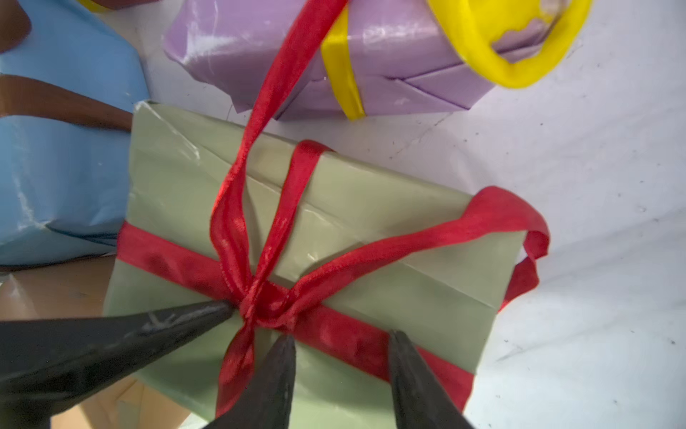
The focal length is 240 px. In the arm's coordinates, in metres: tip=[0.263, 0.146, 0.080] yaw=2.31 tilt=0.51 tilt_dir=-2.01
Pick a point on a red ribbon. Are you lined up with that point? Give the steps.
Red ribbon: pixel (272, 307)
Going straight down, the gripper lands at: (341, 343)
Error right in the picture: about -0.030 m
Error up in the picture: about 0.012 m
Picture right, in the arm's axes = (cos(yaw), sin(yaw)) = (cos(2.31), sin(2.31)) = (-0.674, 0.739)
Picture up, in the arm's axes = (-sin(yaw), cos(yaw)) = (-0.739, -0.674)
Move = error right * picture right + error up * picture up = -0.030 * (-0.674, 0.739) + 0.012 * (-0.739, -0.674) = (0.011, -0.030) m
Goal = tip + move = (0.263, 0.146) + (0.011, -0.030) = (0.274, 0.116) m
Length of the move = sqrt(0.011^2 + (-0.030)^2) = 0.032 m
Lined up (within 0.02 m)? 0.032 >= 0.02, so no
